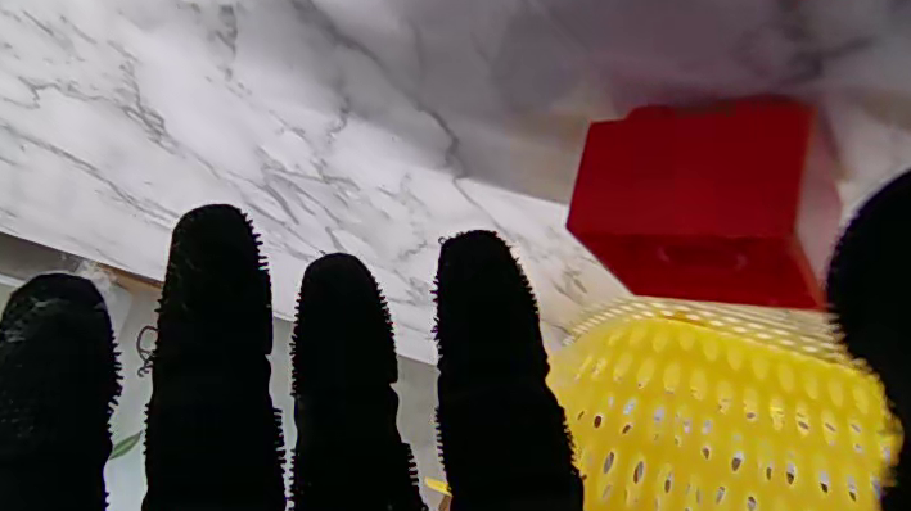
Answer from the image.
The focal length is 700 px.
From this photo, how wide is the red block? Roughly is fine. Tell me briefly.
Probably around 31mm.
